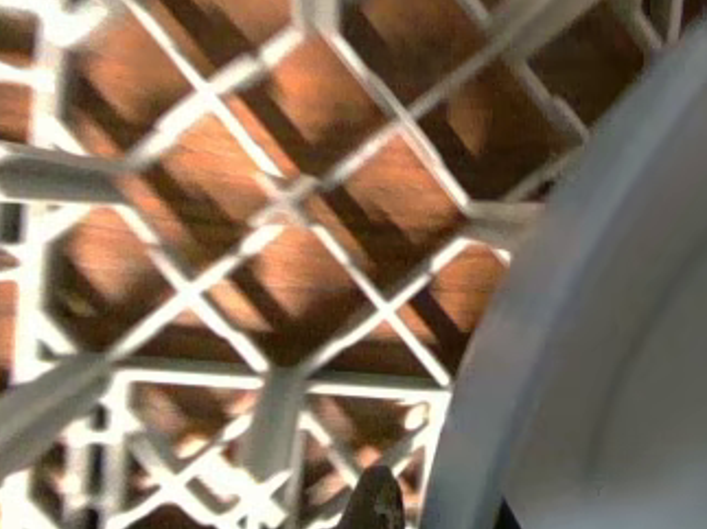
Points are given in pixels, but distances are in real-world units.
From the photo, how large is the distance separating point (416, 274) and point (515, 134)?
0.175 ft

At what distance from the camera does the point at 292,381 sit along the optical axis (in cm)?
20.4

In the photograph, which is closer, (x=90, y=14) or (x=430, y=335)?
(x=90, y=14)

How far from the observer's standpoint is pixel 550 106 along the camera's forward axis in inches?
8.21

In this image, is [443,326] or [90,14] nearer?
[90,14]

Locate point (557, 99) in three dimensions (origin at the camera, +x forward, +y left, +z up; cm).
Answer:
(20.8, -6.1, 5.0)

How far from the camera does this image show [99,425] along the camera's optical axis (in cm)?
20.9

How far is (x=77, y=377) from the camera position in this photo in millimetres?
186

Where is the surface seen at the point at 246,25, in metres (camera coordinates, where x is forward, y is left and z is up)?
(0.212, 0.031, 0.070)

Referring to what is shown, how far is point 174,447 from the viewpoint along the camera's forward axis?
0.701 ft

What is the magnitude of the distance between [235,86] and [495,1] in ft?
0.266

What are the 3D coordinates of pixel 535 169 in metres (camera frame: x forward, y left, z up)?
(0.216, -0.057, 0.030)

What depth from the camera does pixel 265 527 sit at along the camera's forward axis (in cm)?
21.2

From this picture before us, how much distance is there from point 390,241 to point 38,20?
115mm

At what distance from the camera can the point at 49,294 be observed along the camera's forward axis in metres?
0.210

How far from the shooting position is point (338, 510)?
8.27 inches

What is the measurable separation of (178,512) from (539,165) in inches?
5.90

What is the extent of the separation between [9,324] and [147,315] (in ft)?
0.124

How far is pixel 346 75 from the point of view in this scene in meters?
0.210

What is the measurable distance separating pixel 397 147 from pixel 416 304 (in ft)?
0.158
